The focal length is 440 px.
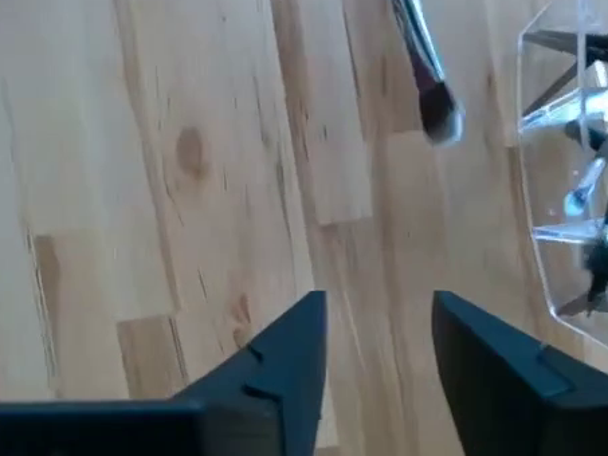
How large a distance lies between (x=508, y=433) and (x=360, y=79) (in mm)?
243

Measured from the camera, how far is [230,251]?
28.8cm

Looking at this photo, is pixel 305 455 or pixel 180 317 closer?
pixel 305 455

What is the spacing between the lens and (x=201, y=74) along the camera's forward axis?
28.4 cm

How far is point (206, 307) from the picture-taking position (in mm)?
292

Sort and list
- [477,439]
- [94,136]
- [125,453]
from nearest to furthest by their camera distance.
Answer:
[125,453] < [477,439] < [94,136]

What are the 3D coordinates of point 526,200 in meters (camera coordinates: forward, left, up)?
(0.264, -0.141, 0.018)

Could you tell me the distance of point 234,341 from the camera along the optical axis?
0.291 m

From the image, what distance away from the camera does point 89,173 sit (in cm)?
29.6

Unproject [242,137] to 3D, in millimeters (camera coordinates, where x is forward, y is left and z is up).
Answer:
(283, 38, 58)

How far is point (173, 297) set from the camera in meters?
0.294

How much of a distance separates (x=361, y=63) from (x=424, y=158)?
0.235 ft

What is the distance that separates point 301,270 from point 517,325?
0.472 feet

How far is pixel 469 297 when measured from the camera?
10.67 inches

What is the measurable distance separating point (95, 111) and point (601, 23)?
1.063 ft

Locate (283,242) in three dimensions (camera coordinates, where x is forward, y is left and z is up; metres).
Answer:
(0.283, 0.012, -0.009)

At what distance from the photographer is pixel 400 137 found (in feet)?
0.891

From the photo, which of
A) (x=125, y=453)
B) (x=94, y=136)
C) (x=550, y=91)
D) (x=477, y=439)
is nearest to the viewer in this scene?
(x=125, y=453)

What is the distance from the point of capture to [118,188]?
0.294 m

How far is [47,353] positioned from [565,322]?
0.342 metres

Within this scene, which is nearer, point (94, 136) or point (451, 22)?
point (451, 22)

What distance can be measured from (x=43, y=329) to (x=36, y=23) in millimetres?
198
